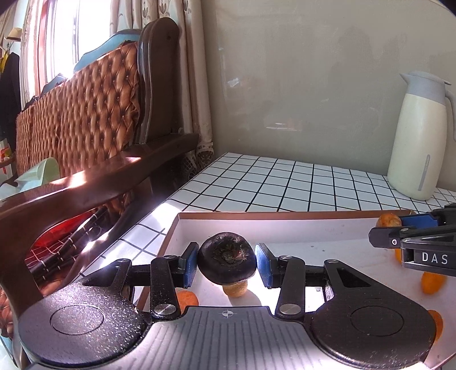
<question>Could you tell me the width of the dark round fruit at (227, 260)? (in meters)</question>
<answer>0.04m wide.</answer>
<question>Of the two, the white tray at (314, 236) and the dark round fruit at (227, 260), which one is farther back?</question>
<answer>Farther: the white tray</answer>
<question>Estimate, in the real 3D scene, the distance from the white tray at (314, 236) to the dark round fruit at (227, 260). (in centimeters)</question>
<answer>Just about 16cm.</answer>
